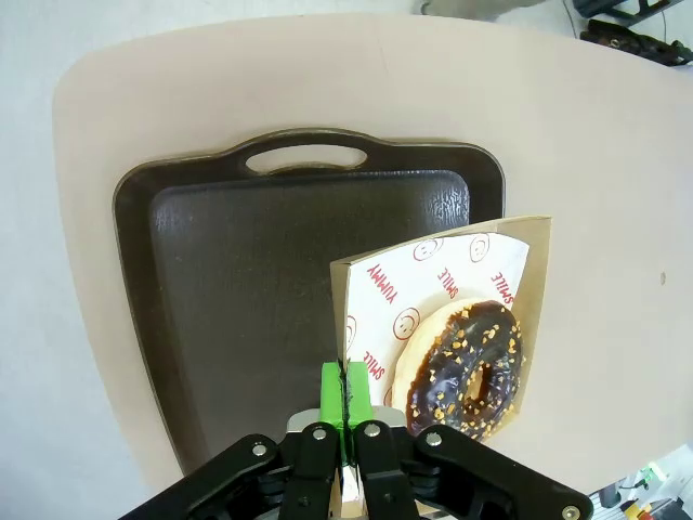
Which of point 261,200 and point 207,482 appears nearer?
point 207,482

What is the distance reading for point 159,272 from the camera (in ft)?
0.951

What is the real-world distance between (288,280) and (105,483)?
400mm

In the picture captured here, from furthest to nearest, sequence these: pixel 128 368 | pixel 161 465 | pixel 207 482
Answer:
1. pixel 161 465
2. pixel 128 368
3. pixel 207 482

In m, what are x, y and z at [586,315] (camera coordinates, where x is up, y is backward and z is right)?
(-0.051, -0.344, 0.243)

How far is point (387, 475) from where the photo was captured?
86mm

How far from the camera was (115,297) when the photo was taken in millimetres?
294

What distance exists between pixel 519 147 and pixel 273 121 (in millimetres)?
197

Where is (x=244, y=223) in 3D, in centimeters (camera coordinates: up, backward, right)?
(3.1, -28.7, -7.6)

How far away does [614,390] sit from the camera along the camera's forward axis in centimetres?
38.1

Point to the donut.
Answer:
[466, 372]

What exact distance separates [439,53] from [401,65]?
0.033m

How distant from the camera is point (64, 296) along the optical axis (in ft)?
1.051

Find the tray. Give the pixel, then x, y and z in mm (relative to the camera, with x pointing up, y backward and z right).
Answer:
[238, 304], at (-31, -303, -85)

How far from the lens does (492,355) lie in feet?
0.561

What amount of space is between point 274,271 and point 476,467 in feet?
0.762

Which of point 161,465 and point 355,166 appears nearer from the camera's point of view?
point 355,166

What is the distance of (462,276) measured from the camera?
168mm

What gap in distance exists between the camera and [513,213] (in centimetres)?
30.7
